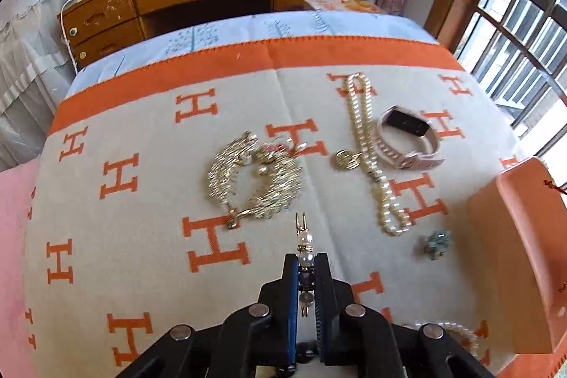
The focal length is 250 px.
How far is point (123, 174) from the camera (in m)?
0.195
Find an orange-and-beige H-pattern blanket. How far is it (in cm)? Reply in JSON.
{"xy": [131, 250], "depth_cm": 16.7}
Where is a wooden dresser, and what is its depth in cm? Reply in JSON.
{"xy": [122, 20], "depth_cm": 55.3}
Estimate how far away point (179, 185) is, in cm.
19.4
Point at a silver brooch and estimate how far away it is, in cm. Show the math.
Position in the image: (278, 162)
Edge pixels: (208, 176), (300, 187)
Size in the image = sqrt((300 - 208)^2 + (187 - 176)^2) = 93 px
Actual size ≈ 7.8 cm
Distance from the camera = focal length * actual size / size in the image = 250 * 7.8 / 93 = 21.0 cm
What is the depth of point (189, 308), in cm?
15.5
